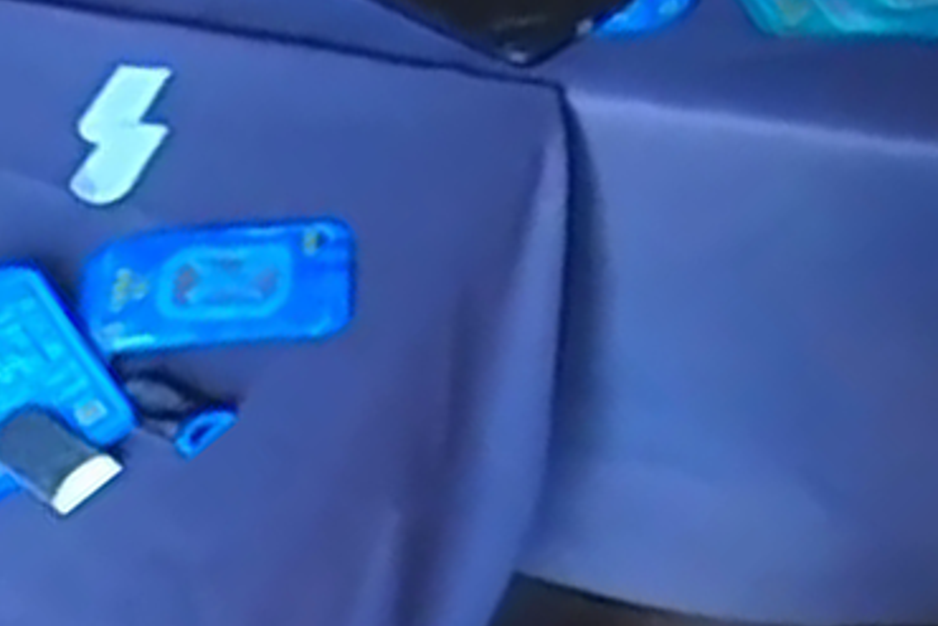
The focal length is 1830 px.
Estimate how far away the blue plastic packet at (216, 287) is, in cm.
65.5
